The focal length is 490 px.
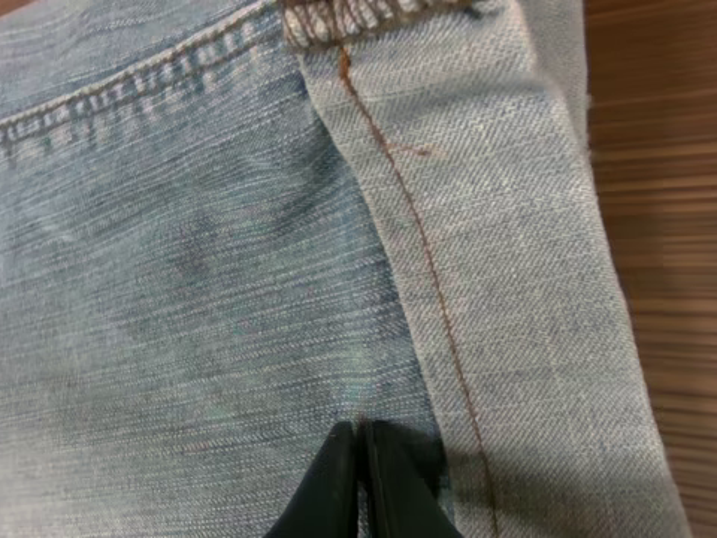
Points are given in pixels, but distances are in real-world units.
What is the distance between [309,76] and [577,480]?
91 mm

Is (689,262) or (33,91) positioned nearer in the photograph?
(689,262)

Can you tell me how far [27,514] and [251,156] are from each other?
11.4cm

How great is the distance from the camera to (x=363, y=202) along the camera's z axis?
9.9 centimetres

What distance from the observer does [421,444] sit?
94 millimetres

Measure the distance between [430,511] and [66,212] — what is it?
12.0cm

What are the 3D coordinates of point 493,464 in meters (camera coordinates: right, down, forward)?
(0.025, 0.036, 0.088)

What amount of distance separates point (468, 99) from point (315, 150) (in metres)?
0.033

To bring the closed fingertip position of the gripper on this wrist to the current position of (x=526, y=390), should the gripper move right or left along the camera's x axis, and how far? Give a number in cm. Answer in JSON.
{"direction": "right", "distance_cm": 2.8}

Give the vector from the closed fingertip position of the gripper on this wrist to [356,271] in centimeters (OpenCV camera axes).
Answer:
(-0.3, -3.4, 0.6)

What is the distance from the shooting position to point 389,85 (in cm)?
9.1

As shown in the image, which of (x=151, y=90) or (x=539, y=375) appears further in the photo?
(x=151, y=90)

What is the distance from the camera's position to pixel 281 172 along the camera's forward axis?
0.105 metres

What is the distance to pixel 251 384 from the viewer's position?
0.109m

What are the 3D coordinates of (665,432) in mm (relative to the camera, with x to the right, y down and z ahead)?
(53, 28, 82)

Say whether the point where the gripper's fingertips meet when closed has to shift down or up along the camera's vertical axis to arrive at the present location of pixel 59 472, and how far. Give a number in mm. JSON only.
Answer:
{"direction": "down", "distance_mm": 19}

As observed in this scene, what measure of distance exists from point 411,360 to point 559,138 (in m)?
0.049

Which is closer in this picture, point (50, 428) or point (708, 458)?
point (708, 458)

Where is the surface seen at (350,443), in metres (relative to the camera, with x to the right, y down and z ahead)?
(-0.001, 0.029, 0.082)

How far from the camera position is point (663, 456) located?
3.12 inches

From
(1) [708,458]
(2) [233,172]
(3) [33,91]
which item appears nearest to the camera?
(1) [708,458]

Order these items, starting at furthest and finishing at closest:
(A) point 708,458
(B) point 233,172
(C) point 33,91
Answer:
(C) point 33,91, (B) point 233,172, (A) point 708,458

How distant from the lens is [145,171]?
120 mm

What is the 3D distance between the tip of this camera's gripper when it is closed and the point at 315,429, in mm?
14

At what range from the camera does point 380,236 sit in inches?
3.80

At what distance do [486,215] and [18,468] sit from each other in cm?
13.9

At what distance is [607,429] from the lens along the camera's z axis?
8.1 centimetres
